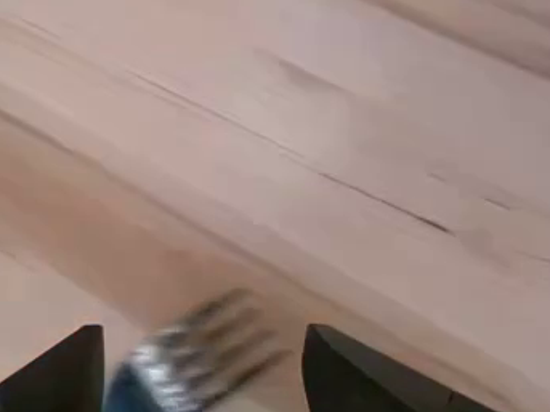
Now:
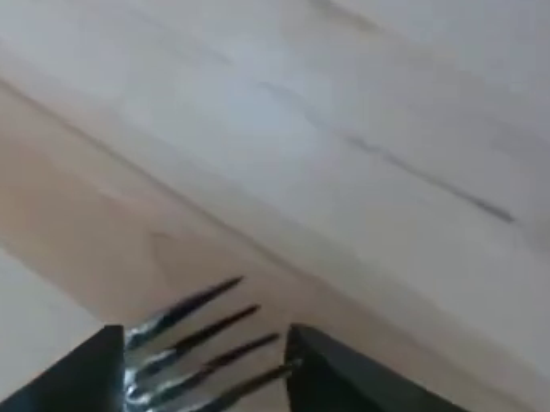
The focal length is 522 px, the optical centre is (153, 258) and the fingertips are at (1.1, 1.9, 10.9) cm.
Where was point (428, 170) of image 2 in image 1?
[384, 195]
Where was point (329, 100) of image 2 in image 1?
[305, 145]
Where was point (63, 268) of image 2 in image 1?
[103, 282]
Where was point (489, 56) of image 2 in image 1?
[425, 106]
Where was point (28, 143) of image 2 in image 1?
[72, 186]
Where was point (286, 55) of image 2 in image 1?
[268, 111]
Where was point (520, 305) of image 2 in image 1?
[465, 300]
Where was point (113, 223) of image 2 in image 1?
[142, 246]
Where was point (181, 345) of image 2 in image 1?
[199, 341]
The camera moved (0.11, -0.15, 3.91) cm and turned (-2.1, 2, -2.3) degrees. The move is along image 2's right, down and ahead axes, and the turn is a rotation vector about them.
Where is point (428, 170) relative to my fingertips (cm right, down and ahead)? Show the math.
Match in image 1: (384, 195)
Lens distortion: small
Without the rotation = (384, 195) rotated by (2.1, -2, 2.3) degrees = (366, 185)
Disparity in x = 366 - 428 = -62 px
Pixels from centre = 366 - 153 = 213 px
Depth = (focal length * move right - pixels from centre * move ahead) / disparity = (522 * 0.11 - 213 * 3.91) / (-62) = (57.42 - 832.83) / (-62) = -775.41 / (-62) = 12.5 cm
Right of the camera = (x - centre x) * depth / focal length = (428 - 153) * 12.5 / 522 = 6.6 cm
Down from the camera = (y - centre y) * depth / focal length = (170 - 258) * 12.5 / 522 = -2.1 cm
Offset = (right, down, depth) - fingertips = (6.6, -2.1, 12.5) - (1.1, 1.9, 10.9) = (5.5, -4.0, 1.6) cm
Between the fingers? no
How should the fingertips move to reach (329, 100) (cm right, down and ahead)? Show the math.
Match in image 1: (305, 145)
Lens distortion: small
Without the rotation = (305, 145) rotated by (2.1, -2, 2.3) degrees = (291, 132)
Disparity in x = 291 - 329 = -38 px
Pixels from centre = 291 - 153 = 138 px
Depth = (focal length * move right - pixels from centre * move ahead) / disparity = (522 * 0.11 - 138 * 3.91) / (-38) = (57.42 - 539.58) / (-38) = -482.16 / (-38) = 12.7 cm
Right of the camera = (x - centre x) * depth / focal length = (329 - 153) * 12.7 / 522 = 4.3 cm
Down from the camera = (y - centre y) * depth / focal length = (100 - 258) * 12.7 / 522 = -3.8 cm
Offset = (right, down, depth) - fingertips = (4.3, -3.8, 12.7) - (1.1, 1.9, 10.9) = (3.2, -5.7, 1.8) cm
Between the fingers? no
